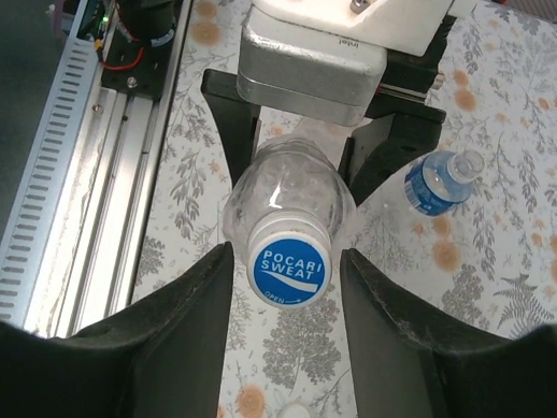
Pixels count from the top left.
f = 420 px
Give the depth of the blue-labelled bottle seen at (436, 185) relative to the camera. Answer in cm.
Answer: Around 44.3 centimetres
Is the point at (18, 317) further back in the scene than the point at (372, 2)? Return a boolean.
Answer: True
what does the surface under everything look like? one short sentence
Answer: It's a pale surface with a grey leaf and orange-brown flower print.
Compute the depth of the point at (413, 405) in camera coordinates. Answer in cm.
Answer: Around 5.9 centimetres
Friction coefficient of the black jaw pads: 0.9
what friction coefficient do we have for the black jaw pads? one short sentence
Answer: The black jaw pads have a friction coefficient of 0.9.
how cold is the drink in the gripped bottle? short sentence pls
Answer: I can't tell its temperature from the photo.
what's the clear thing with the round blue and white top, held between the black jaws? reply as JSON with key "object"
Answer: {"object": "bottle"}
